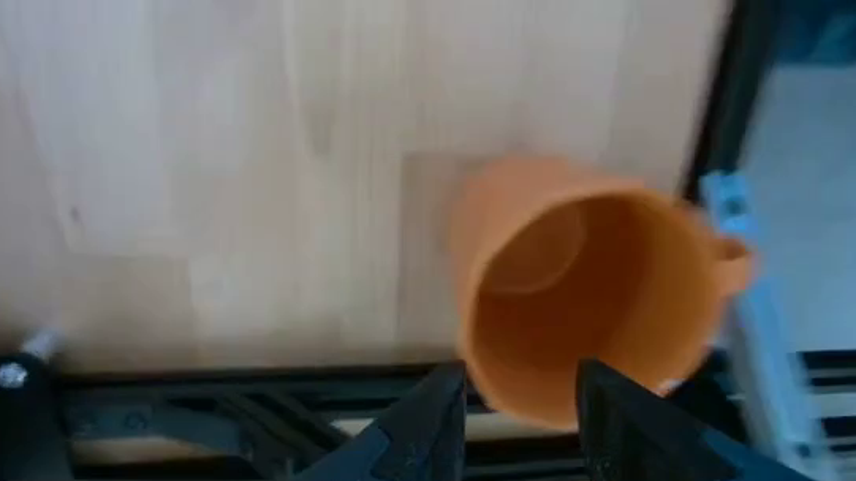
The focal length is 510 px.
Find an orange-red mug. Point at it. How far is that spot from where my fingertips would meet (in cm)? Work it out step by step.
Where the fingertips would meet: at (518, 377), depth ≈ 11.0 cm
Orange-red mug: at (598, 276), depth ≈ 24.1 cm
Forward = object depth - fingertip depth = 24.1 - 11.0 = 13.1 cm
Right of the fingertips ≈ 5.0 cm
Down from the fingertips ≈ -2.5 cm
Total distance = √(forward² + right² + down²) = √(13.1² + 5.0² + (-2.5)²) = 14.2 cm
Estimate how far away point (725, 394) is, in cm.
25.4
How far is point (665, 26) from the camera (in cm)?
23.0
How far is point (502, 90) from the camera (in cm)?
22.6
